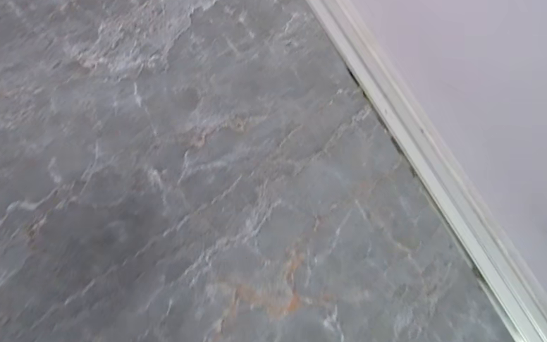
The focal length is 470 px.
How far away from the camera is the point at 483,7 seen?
0.275 m

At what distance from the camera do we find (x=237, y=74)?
26.7cm

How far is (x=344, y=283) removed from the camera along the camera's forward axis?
0.804 ft

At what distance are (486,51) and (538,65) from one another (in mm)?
25

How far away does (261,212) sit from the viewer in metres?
0.241

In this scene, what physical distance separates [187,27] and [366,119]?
0.375ft

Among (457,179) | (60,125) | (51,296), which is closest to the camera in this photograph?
(51,296)

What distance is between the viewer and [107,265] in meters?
0.200

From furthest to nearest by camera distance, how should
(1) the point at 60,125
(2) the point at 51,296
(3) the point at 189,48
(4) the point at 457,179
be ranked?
(4) the point at 457,179
(3) the point at 189,48
(1) the point at 60,125
(2) the point at 51,296

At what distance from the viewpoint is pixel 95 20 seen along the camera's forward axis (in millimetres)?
243

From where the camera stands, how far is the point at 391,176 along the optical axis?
28.1 cm

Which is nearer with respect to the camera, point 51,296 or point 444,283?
point 51,296

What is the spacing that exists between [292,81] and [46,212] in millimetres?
153

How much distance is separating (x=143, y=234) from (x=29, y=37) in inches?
4.50

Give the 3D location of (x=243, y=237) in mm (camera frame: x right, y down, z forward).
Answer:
(-16, 30, 231)

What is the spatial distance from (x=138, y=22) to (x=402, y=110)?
16.3 centimetres

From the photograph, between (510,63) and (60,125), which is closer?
(60,125)

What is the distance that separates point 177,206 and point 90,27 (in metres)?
0.105

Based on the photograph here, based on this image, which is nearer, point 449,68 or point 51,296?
point 51,296

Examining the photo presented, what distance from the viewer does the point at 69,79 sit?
0.739 feet

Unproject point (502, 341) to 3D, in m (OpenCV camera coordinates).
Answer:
(0.109, 0.079, 0.268)

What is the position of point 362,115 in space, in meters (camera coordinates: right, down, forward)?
(0.048, -0.031, 0.290)

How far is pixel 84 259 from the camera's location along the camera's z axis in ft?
0.647
